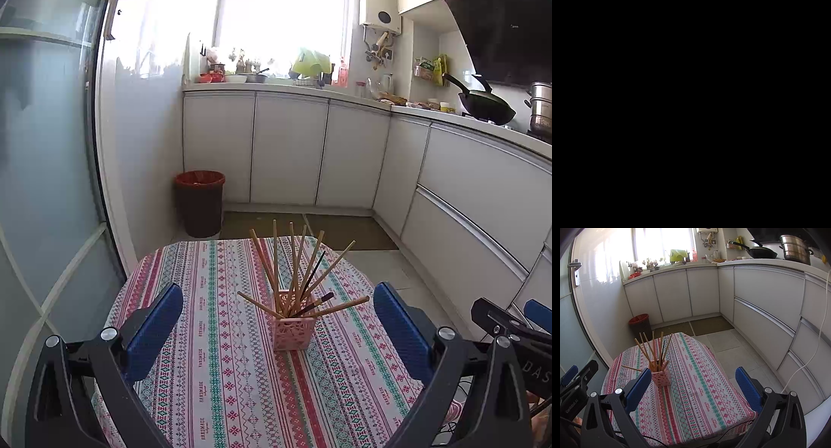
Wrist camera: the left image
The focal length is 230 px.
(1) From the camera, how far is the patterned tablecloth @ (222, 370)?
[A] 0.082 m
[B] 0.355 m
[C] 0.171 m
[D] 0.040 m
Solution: B
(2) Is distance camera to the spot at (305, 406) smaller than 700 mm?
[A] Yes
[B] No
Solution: A
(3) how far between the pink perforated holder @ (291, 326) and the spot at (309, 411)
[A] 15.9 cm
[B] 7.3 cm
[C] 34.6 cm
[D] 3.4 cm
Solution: A
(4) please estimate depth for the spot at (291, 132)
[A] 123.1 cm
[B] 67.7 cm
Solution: A
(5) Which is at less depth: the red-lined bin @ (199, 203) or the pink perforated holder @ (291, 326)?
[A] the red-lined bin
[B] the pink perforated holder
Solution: B
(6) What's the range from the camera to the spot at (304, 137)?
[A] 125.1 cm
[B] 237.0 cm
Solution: A
